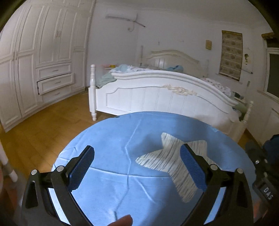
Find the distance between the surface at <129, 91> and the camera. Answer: about 1030mm
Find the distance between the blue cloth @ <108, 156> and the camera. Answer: about 206mm
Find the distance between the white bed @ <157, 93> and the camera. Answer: about 969mm
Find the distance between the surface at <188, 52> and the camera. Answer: about 2251mm
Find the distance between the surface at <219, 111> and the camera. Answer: about 843mm
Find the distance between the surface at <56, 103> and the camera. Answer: about 1630mm
